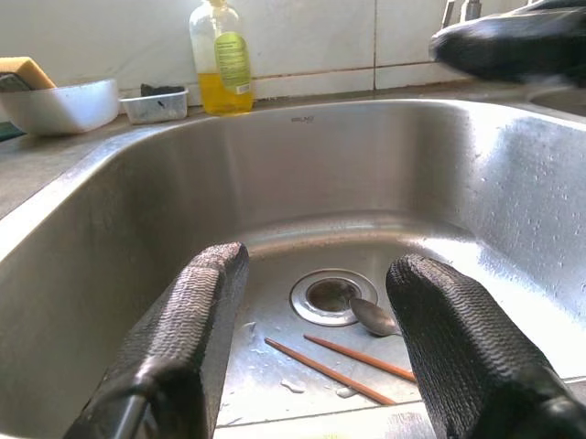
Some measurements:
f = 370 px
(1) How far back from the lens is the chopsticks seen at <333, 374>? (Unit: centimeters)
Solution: approx. 35.3 cm
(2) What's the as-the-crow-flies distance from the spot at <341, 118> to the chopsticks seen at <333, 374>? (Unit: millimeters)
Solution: approx. 311 mm
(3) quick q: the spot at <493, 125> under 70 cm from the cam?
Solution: yes
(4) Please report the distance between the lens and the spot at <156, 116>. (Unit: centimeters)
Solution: approx. 44.6 cm
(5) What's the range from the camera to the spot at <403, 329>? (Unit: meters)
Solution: approx. 0.096 m
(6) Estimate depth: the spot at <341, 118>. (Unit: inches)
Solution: approx. 19.3 in
